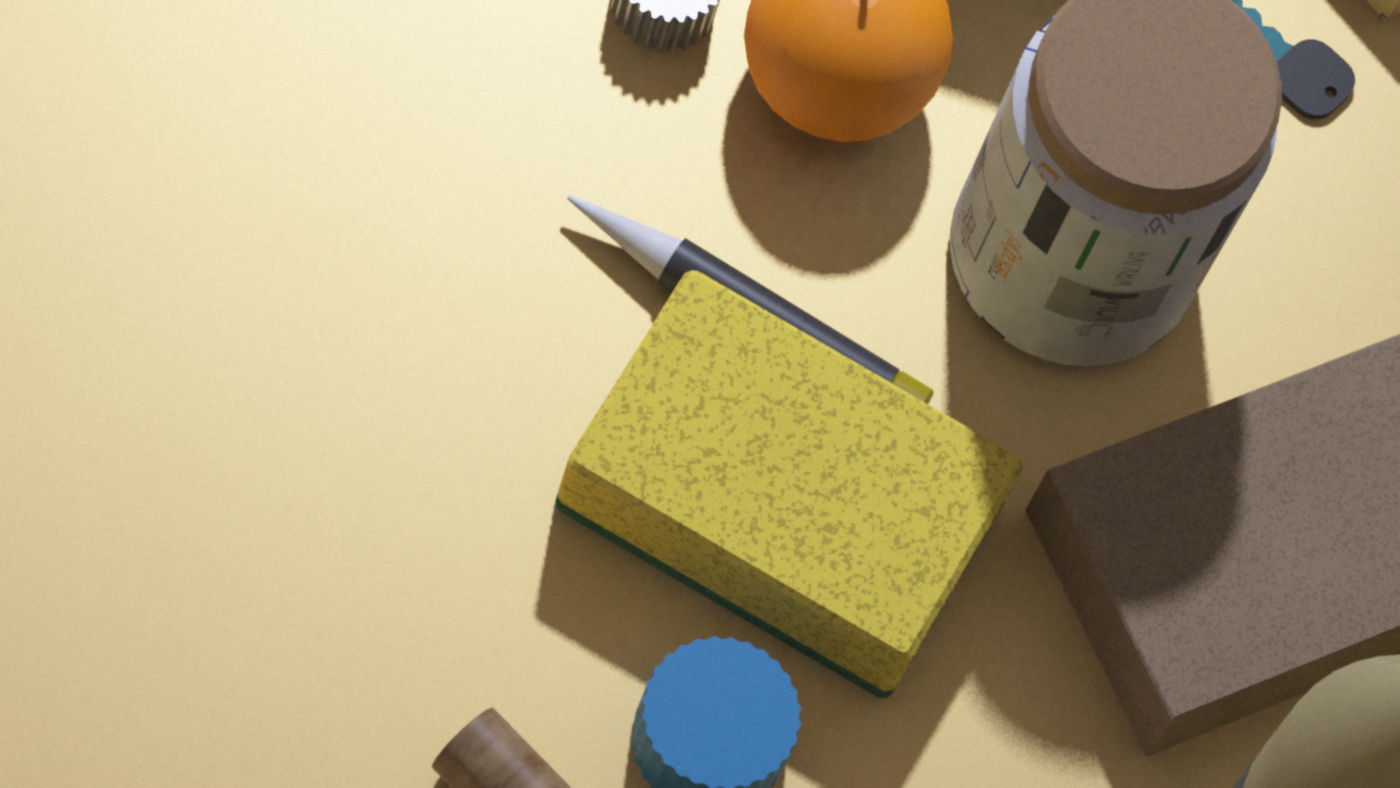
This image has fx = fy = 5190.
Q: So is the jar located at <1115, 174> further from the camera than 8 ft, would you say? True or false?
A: false
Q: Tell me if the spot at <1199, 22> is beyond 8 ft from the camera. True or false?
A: false
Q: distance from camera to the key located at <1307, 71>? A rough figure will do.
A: 5 ft
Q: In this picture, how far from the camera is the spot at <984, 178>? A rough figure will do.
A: 5 ft
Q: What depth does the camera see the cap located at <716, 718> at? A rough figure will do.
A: 5 ft
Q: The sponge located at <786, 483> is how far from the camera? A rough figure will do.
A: 5 ft
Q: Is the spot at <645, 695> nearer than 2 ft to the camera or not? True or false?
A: false
